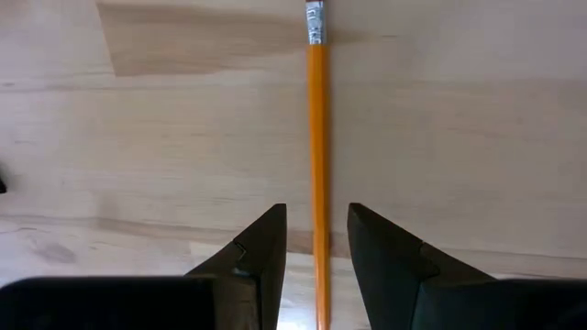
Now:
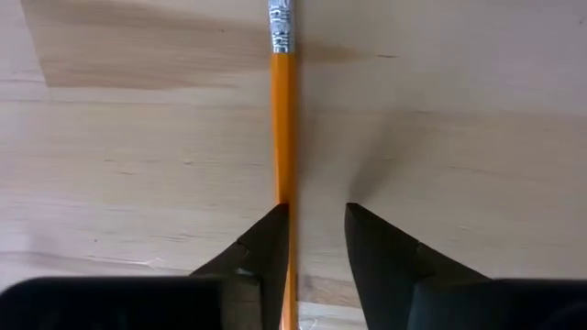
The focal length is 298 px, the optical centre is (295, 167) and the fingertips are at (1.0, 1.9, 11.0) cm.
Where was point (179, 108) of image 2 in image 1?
[222, 88]
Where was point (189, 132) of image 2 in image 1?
[231, 108]
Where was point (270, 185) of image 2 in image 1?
[303, 152]
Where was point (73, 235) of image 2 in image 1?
[132, 201]
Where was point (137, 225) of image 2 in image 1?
[185, 191]
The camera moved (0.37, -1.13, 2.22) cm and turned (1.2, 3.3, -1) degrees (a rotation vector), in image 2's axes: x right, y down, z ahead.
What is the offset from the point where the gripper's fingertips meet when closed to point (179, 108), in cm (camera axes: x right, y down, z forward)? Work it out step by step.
In image 1: (222, 88)
Lens distortion: small
Without the rotation = (222, 88) rotated by (-1.2, -3.3, 1) degrees = (205, 92)
Parallax in x = 205 - 179 = 26 px
Pixels from centre = 205 - 295 = -90 px
Depth = (focal length * move right - pixels from centre * move ahead) / parallax = (298 * 0.37 - (-90) * 2.22) / 26 = (110.26 - (-199.8)) / 26 = 310.06 / 26 = 11.9 cm
Right of the camera = (x - centre x) * depth / focal length = (179 - 295) * 11.9 / 298 = -4.6 cm
Down from the camera = (y - centre y) * depth / focal length = (108 - 167) * 11.9 / 298 = -2.4 cm
From the fingertips = (right, down, depth) - fingertips = (-4.6, -2.4, 11.9) - (1.0, 1.9, 11.0) = (-5.6, -4.3, 0.9) cm
Would the fingertips close on that exact spot? no
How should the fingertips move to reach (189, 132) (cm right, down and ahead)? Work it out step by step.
In image 1: (231, 108)
Lens distortion: small
Without the rotation = (231, 108) rotated by (-1.2, -3.3, 1) degrees = (214, 112)
Parallax in x = 214 - 189 = 25 px
Pixels from centre = 214 - 295 = -81 px
Depth = (focal length * move right - pixels from centre * move ahead) / parallax = (298 * 0.37 - (-81) * 2.22) / 25 = (110.26 - (-179.82)) / 25 = 290.08 / 25 = 11.6 cm
Right of the camera = (x - centre x) * depth / focal length = (189 - 295) * 11.6 / 298 = -4.1 cm
Down from the camera = (y - centre y) * depth / focal length = (132 - 167) * 11.6 / 298 = -1.4 cm
From the fingertips = (right, down, depth) - fingertips = (-4.1, -1.4, 11.6) - (1.0, 1.9, 11.0) = (-5.1, -3.3, 0.6) cm
Would the fingertips close on that exact spot? no
